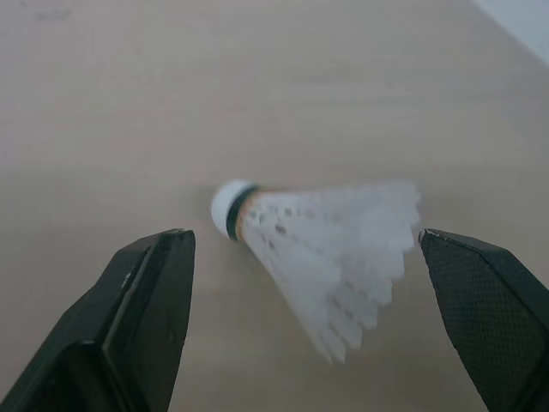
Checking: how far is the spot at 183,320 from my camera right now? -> approximately 82 mm
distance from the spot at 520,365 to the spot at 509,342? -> approximately 4 mm
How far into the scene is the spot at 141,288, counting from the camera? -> approximately 64 mm
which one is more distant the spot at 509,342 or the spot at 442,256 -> the spot at 442,256
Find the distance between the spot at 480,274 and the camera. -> approximately 73 mm
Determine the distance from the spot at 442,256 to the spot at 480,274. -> approximately 17 mm
